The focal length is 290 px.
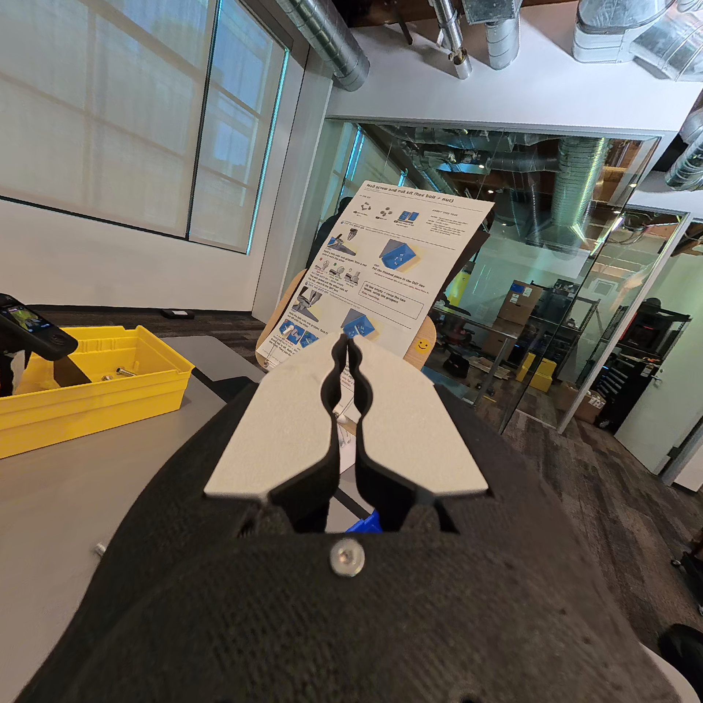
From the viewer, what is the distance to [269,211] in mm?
3488

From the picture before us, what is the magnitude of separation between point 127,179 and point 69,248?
0.71 m

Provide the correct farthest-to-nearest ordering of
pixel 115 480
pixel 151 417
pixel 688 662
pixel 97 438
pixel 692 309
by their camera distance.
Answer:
pixel 692 309
pixel 688 662
pixel 151 417
pixel 97 438
pixel 115 480

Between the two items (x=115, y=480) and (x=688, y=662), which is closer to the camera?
(x=115, y=480)

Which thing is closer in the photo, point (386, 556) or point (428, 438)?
point (386, 556)

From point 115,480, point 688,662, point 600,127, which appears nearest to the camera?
point 115,480

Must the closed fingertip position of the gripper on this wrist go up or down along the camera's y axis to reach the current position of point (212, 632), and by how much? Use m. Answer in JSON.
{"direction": "down", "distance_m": 0.046}

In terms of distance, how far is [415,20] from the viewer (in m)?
2.60

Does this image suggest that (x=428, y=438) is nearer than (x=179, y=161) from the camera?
Yes

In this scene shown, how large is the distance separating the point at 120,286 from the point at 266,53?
260.1 centimetres

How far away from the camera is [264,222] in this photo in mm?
3512

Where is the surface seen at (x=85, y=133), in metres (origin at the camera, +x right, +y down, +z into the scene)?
(-1.911, -1.571, 2.122)

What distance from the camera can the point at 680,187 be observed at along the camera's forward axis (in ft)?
7.78

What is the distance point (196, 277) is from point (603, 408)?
542.9 centimetres

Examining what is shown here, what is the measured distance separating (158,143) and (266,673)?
3.42 metres

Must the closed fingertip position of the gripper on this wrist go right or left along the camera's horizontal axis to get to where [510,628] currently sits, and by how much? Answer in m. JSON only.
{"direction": "right", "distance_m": 0.025}

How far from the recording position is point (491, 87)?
7.619ft

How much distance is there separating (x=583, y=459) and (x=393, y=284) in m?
3.39

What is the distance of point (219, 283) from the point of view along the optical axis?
11.073ft

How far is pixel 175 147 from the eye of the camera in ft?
8.45

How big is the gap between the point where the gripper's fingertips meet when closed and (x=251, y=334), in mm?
3300

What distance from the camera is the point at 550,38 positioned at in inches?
82.79

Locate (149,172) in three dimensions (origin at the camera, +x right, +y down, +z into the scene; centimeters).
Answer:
(-171.2, -152.0, 250.1)

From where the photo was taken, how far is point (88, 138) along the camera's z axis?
2141 mm

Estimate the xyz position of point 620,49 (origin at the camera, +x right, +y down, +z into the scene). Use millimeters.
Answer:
(1677, -1878, 1837)

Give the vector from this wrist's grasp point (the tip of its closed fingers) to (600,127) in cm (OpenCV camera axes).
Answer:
(168.9, -151.2, 185.5)

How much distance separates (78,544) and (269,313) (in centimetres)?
353.0
